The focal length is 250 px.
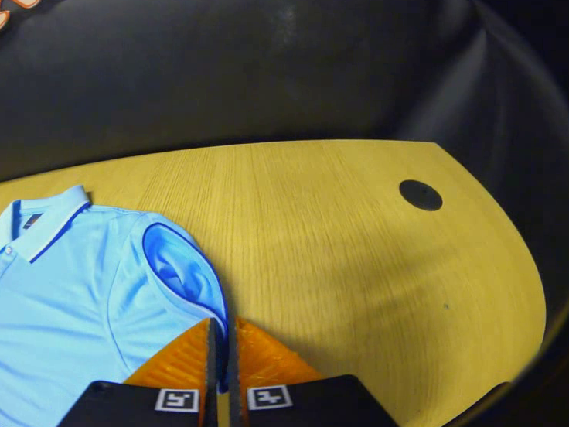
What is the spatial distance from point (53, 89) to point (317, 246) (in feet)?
1.345

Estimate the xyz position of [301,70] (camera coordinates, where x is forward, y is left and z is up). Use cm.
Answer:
(28.5, -3.7, 21.7)

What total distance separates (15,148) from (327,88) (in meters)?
0.538

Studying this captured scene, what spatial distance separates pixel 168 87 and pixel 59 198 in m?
0.229

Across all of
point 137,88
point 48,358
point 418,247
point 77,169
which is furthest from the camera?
point 77,169

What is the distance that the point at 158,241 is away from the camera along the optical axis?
0.175 meters

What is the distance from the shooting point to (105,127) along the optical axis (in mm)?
270

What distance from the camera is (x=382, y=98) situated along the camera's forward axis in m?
0.345

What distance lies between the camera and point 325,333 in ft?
0.480

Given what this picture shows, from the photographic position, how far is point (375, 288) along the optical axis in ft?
0.573

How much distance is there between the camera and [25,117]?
7.45 inches

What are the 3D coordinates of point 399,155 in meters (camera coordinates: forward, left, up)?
(0.351, -0.186, 0.100)

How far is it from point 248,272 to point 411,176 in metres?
0.258

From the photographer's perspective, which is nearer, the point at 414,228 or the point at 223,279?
the point at 223,279

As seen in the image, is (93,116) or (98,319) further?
(93,116)

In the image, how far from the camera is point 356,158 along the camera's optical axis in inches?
13.05

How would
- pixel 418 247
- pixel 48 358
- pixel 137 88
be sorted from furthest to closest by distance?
pixel 137 88
pixel 418 247
pixel 48 358

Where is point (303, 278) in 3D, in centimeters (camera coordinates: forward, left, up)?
(18.1, -1.6, -5.5)

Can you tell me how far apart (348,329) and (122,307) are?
0.544 feet

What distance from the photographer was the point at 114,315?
0.138 meters

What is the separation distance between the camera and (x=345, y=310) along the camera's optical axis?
0.161m

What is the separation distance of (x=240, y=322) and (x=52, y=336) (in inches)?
6.22

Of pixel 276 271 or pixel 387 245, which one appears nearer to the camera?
pixel 276 271
